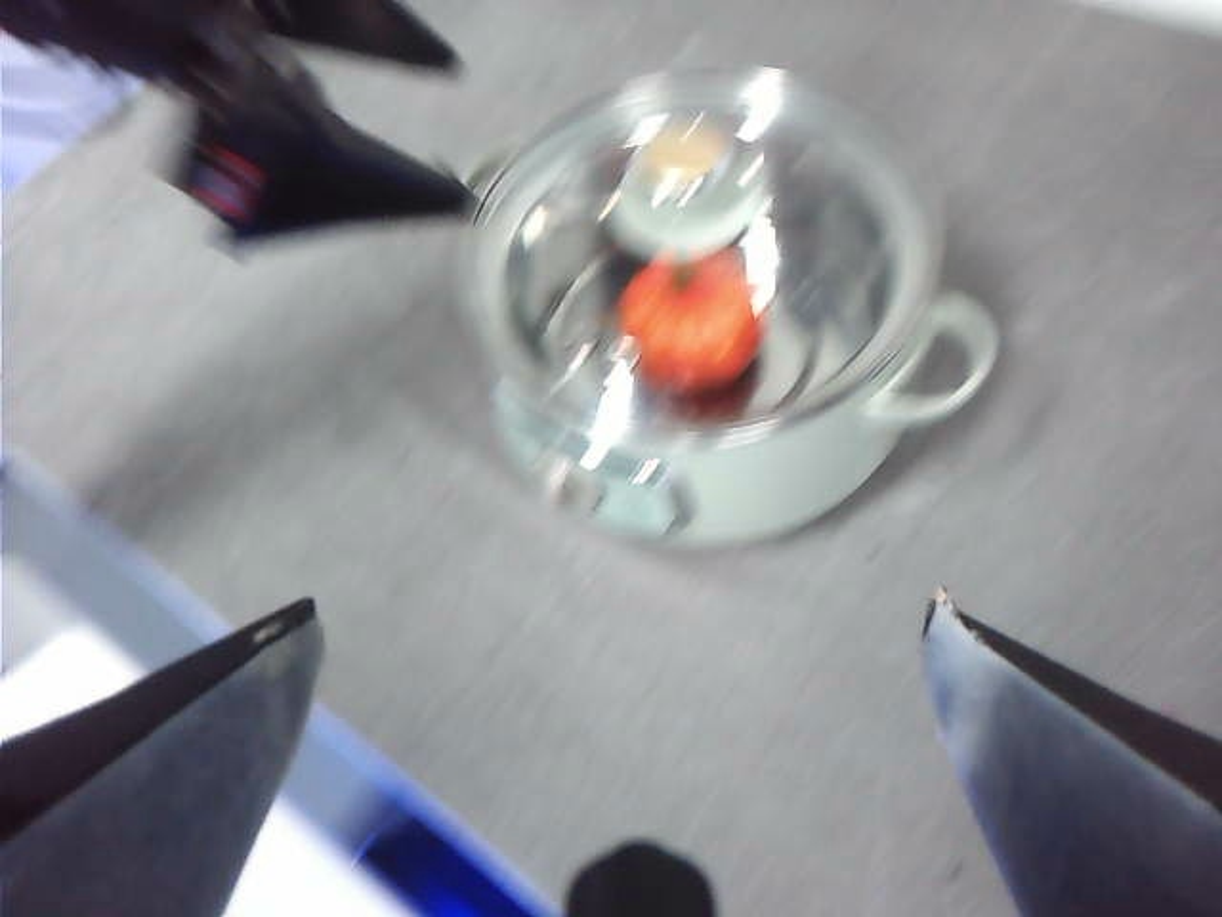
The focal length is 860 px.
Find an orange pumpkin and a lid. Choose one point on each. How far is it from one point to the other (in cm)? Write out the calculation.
Orange pumpkin: pixel (690, 316), depth ≈ 46.3 cm
Lid: pixel (707, 253), depth ≈ 42.3 cm
Offset across the image ≈ 2.5 cm
Depth offset = 46.3 - 42.3 = 4.0 cm
Distance = sqrt(offset across the image^2 + depth offset^2) = sqrt(2.5^2 + 4.0^2) = 4.7 cm
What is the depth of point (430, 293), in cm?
62.8
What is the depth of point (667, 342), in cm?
46.3
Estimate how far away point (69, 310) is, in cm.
66.4
